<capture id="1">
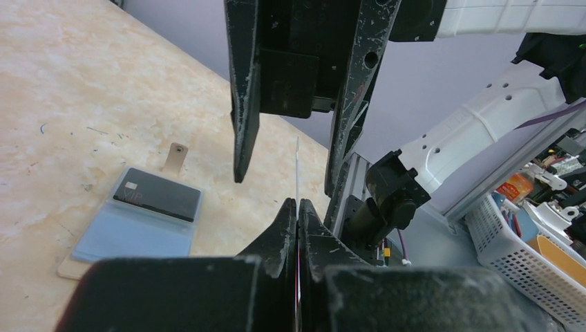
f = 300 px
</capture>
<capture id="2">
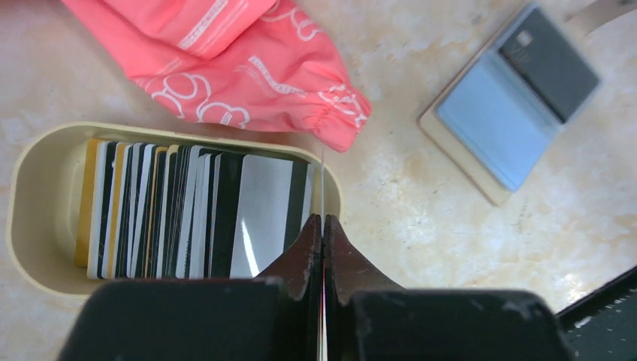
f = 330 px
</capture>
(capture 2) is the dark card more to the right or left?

Right

